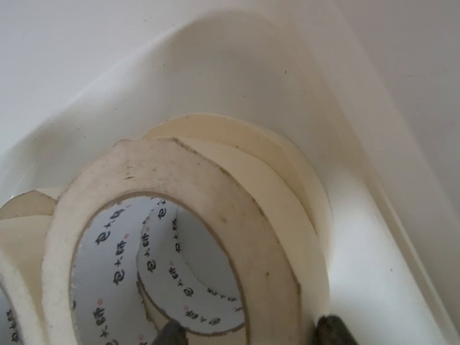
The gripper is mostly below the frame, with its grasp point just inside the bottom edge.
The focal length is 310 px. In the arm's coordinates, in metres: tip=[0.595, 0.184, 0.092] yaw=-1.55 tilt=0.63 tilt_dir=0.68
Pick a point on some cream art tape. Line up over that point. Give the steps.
Cream art tape: pixel (240, 216)
Spot straight below the gripper: (245, 341)
Offset right in the image ≈ 0.002 m
Offset up in the image ≈ 0.037 m
Image right, in the arm's axes = (cos(yaw), sin(yaw)) = (cos(-1.55), sin(-1.55)) = (0.021, -1.000)
Image up, in the arm's axes = (-sin(yaw), cos(yaw)) = (1.000, 0.021)
Move = offset right × image right + offset up × image up = 0.002 × (0.021, -1.000) + 0.037 × (1.000, 0.021) = (0.037, -0.001) m
New position = tip + move = (0.595, 0.184) + (0.037, -0.001) = (0.632, 0.183) m
Distance to move = √(0.037² + (-0.001)²) = 0.037 m
Lined up already (within 0.02 m)? 0.037 ≥ 0.02, so no
